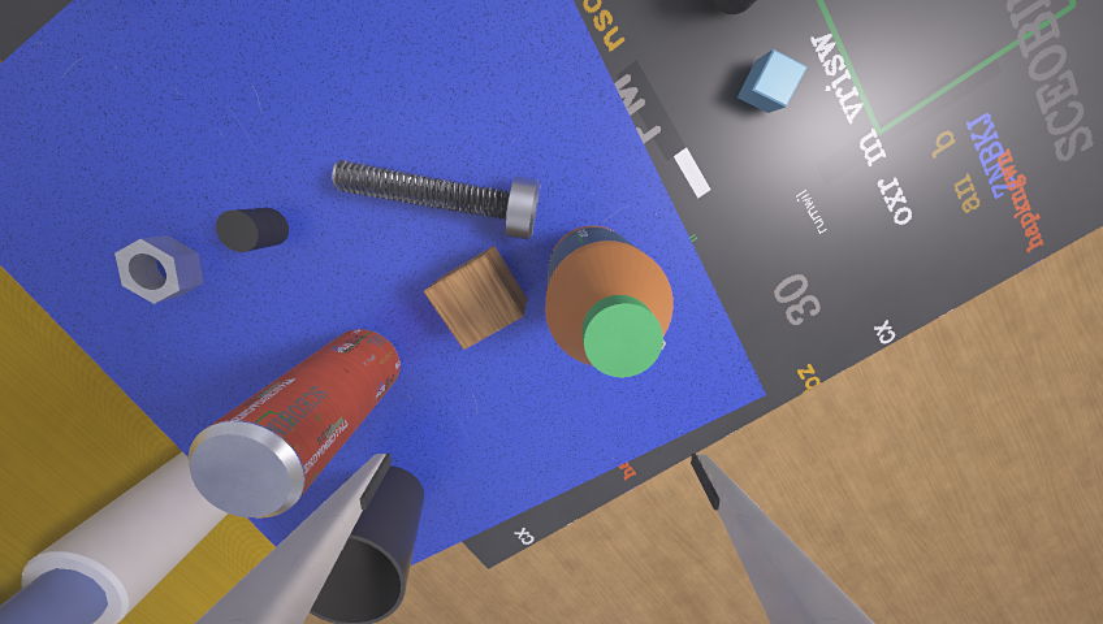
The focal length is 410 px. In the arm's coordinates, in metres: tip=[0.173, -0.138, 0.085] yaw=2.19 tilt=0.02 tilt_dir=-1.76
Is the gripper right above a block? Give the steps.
Block: pixel (478, 298)
Spot straight below the gripper: (548, 315)
Gap right in the picture ≈ -0.043 m
Gap up in the picture ≈ 0.026 m
Picture right, in the arm's axes = (cos(yaw), sin(yaw)) = (cos(2.19), sin(2.19)) = (-0.580, 0.814)
Picture up, in the arm's axes = (-sin(yaw), cos(yaw)) = (-0.814, -0.580)
Move = gap right × picture right + gap up × picture up = -0.043 × (-0.580, 0.814) + 0.026 × (-0.814, -0.580) = (0.004, -0.050) m
New position = tip + move = (0.173, -0.138) + (0.004, -0.050) = (0.177, -0.188) m
Length of the move = √(0.004² + (-0.050)²) = 0.050 m
Lined up (within 0.02 m)? 0.050 ≥ 0.02, so no
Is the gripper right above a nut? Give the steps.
Nut: pixel (148, 274)
Spot straight below the gripper: (548, 315)
Gap right in the picture ≈ -0.280 m
Gap up in the picture ≈ 0.031 m
Picture right, in the arm's axes = (cos(yaw), sin(yaw)) = (cos(2.19), sin(2.19)) = (-0.580, 0.814)
Picture up, in the arm's axes = (-sin(yaw), cos(yaw)) = (-0.814, -0.580)
Move = gap right × picture right + gap up × picture up = -0.280 × (-0.580, 0.814) + 0.031 × (-0.814, -0.580) = (0.137, -0.246) m
New position = tip + move = (0.173, -0.138) + (0.137, -0.246) = (0.310, -0.384) m
Length of the move = √(0.137² + (-0.246)²) = 0.282 m
Lined up (within 0.02 m)? 0.282 ≥ 0.02, so no
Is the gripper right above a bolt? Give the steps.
Bolt: pixel (444, 194)
Spot straight below the gripper: (548, 315)
Gap right in the picture ≈ -0.065 m
Gap up in the picture ≈ 0.087 m
Picture right, in the arm's axes = (cos(yaw), sin(yaw)) = (cos(2.19), sin(2.19)) = (-0.580, 0.814)
Picture up, in the arm's axes = (-sin(yaw), cos(yaw)) = (-0.814, -0.580)
Move = gap right × picture right + gap up × picture up = -0.065 × (-0.580, 0.814) + 0.087 × (-0.814, -0.580) = (-0.033, -0.103) m
New position = tip + move = (0.173, -0.138) + (-0.033, -0.103) = (0.140, -0.241) m
Length of the move = √((-0.033)² + (-0.103)²) = 0.108 m
Lined up (within 0.02 m)? 0.108 ≥ 0.02, so no
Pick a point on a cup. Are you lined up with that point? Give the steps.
Cup: pixel (363, 567)
Spot straight below the gripper: (548, 315)
Gap right in the picture ≈ -0.141 m
Gap up in the picture ≈ -0.189 m
Picture right, in the arm's axes = (cos(yaw), sin(yaw)) = (cos(2.19), sin(2.19)) = (-0.580, 0.814)
Picture up, in the arm's axes = (-sin(yaw), cos(yaw)) = (-0.814, -0.580)
Move = gap right × picture right + gap up × picture up = -0.141 × (-0.580, 0.814) + (-0.189) × (-0.814, -0.580) = (0.236, -0.005) m
New position = tip + move = (0.173, -0.138) + (0.236, -0.005) = (0.409, -0.143) m
Length of the move = √(0.236² + (-0.005)²) = 0.236 m
Lined up (within 0.02 m)? 0.236 ≥ 0.02, so no
